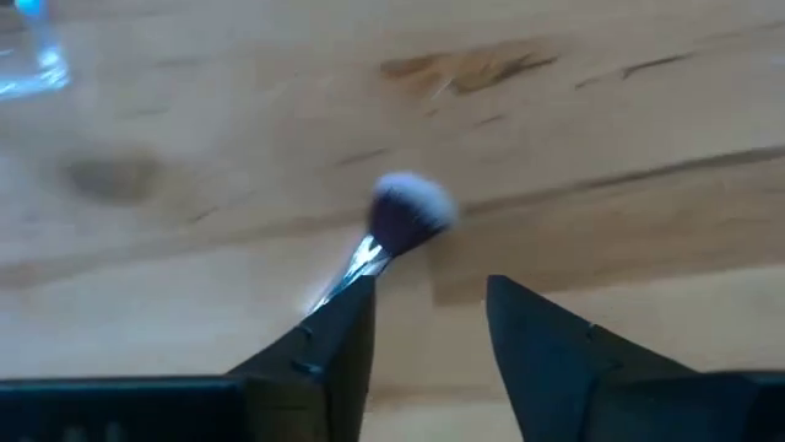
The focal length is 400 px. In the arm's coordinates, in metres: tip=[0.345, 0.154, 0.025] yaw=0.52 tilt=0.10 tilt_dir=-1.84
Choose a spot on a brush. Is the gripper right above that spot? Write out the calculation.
Brush: at (412, 214)
Where the gripper would land: (437, 238)
Error right in the image ≈ -0.008 m
Error up in the image ≈ 0.012 m
Image right, in the arm's axes = (cos(yaw), sin(yaw)) = (cos(0.52), sin(0.52)) = (0.868, 0.497)
Image up, in the arm's axes = (-sin(yaw), cos(yaw)) = (-0.497, 0.868)
Move = error right × image right + error up × image up = -0.008 × (0.868, 0.497) + 0.012 × (-0.497, 0.868) = (-0.013, 0.006) m
Target = tip + move = (0.345, 0.154) + (-0.013, 0.006) = (0.332, 0.160) m
Length of the move = √((-0.013)² + 0.006²) = 0.014 m
Lined up (within 0.02 m)? 0.014 < 0.02, so yes
